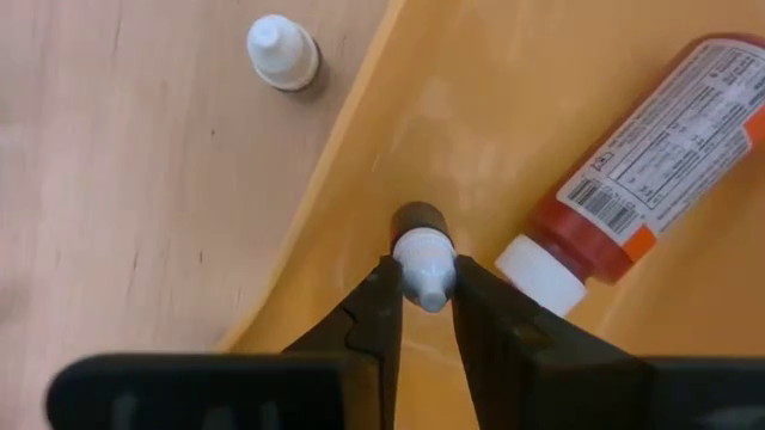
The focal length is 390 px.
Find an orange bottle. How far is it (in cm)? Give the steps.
Pixel: (691, 129)
Edges: (607, 132), (688, 208)
Span in pixels = √((688 - 607)² + (208 - 132)²) = 111 px
Actual span ≈ 3.1 cm
Distance from the camera = focal length × actual span / span in pixels = 390 × 3.1 / 111 = 10.9 cm
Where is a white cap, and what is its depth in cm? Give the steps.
Pixel: (540, 276)
Edges: (506, 248), (575, 305)
Span in pixels = √((575 - 506)² + (305 - 248)²) = 89 px
Actual span ≈ 2.7 cm
Distance from the camera = focal length × actual span / span in pixels = 390 × 2.7 / 89 = 11.8 cm
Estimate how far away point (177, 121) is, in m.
0.136
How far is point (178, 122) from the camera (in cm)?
13.6
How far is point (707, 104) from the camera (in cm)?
10.9
